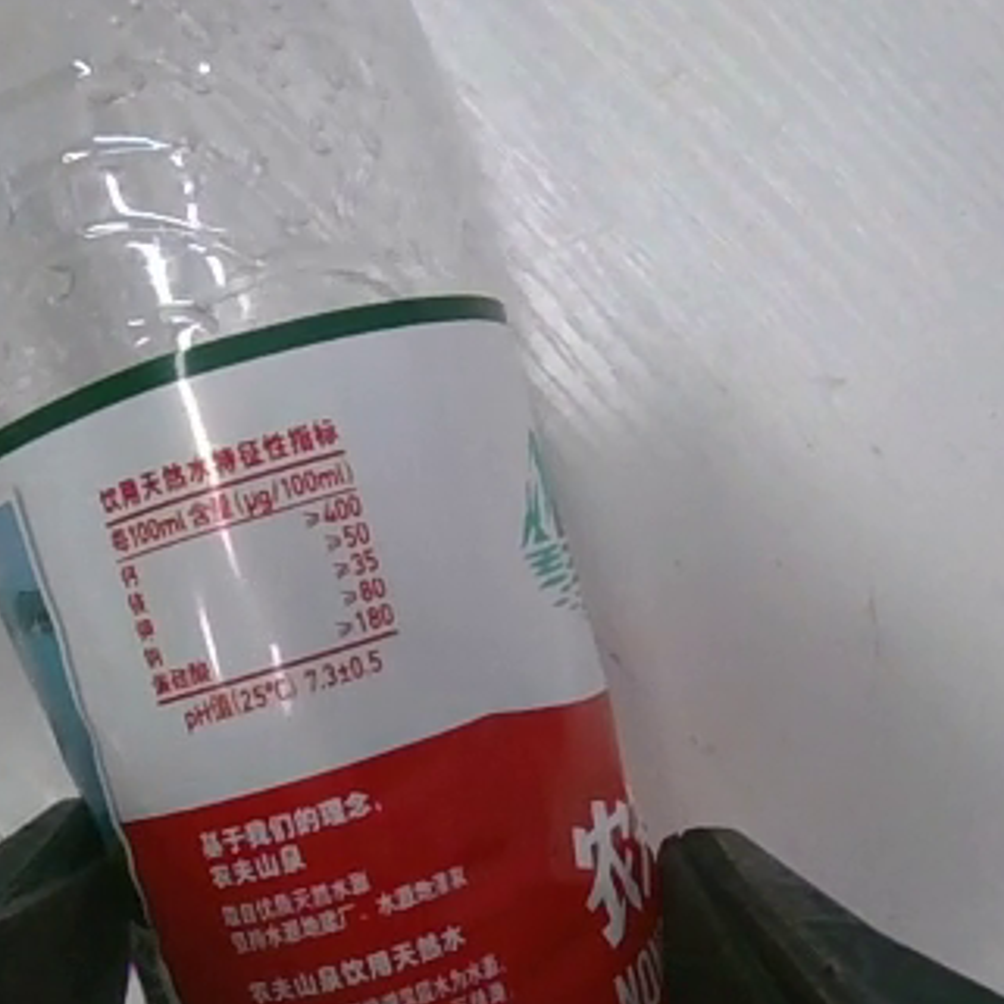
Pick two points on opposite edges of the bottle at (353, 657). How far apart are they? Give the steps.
Physical size ≈ 5.1 cm
Endpoints: (56, 739), (578, 596)
Apparent size = √((578 − 56)² + (739 − 596)²) = 541 px
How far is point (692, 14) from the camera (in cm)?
16.8
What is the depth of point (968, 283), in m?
0.17
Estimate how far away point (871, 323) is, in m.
0.17
